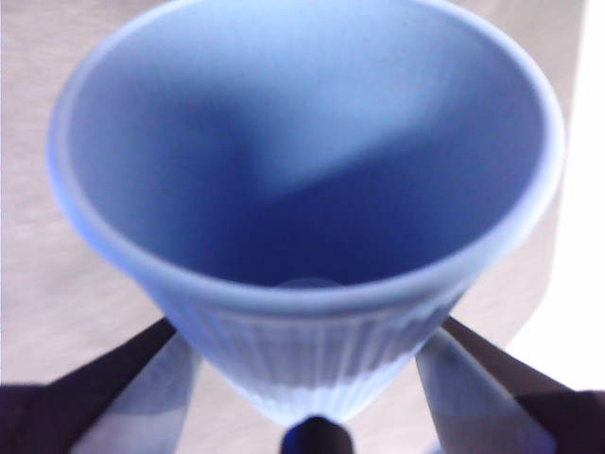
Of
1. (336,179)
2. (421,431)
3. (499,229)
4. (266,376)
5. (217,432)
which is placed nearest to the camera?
(499,229)

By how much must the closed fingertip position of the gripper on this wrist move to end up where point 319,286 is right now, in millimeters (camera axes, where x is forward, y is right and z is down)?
(25, 3, -3)

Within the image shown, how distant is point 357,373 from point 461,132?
55mm

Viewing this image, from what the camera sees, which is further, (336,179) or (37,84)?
(37,84)

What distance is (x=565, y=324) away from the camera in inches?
30.57

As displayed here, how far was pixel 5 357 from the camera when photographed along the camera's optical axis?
0.695 ft

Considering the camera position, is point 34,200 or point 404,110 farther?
point 34,200

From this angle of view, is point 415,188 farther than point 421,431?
No

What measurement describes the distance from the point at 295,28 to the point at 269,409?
0.092 metres

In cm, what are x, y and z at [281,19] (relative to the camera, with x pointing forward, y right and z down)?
(9.7, -0.7, -4.7)

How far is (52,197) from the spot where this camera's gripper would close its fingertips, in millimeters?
149

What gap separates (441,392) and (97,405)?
0.254 ft

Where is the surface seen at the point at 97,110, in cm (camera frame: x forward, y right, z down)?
(7.5, -3.7, -2.0)

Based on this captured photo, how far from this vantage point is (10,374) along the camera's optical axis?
0.709 ft

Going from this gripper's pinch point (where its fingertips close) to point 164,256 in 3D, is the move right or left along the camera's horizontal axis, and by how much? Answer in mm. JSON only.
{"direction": "left", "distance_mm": 34}

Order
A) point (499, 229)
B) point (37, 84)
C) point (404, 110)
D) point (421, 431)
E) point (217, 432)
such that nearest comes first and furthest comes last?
point (499, 229)
point (404, 110)
point (37, 84)
point (217, 432)
point (421, 431)

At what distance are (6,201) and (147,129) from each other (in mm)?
148

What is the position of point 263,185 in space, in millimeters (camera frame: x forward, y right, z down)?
(127, -14, -12)

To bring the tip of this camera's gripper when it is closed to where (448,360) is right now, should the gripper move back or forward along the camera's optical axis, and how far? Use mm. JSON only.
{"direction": "back", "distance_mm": 31}

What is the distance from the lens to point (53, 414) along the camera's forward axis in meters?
0.061

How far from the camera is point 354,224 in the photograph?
5.33 inches

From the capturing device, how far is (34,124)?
193 mm

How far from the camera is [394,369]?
9.6cm

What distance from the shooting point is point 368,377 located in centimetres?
8.9

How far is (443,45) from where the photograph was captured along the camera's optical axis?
8.9 centimetres

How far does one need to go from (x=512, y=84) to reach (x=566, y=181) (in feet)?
2.320

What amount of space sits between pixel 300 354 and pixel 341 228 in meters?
0.072
